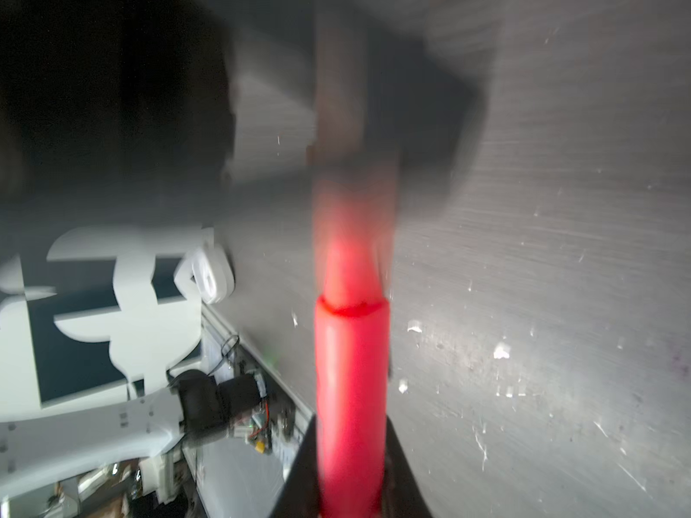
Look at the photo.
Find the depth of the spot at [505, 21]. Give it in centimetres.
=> 20.0
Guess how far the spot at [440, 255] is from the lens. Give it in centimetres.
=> 24.8
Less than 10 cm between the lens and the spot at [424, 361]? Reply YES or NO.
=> NO
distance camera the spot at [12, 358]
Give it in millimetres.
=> 516
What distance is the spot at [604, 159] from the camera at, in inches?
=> 6.6
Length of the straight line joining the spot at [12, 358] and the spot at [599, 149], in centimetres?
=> 84.4
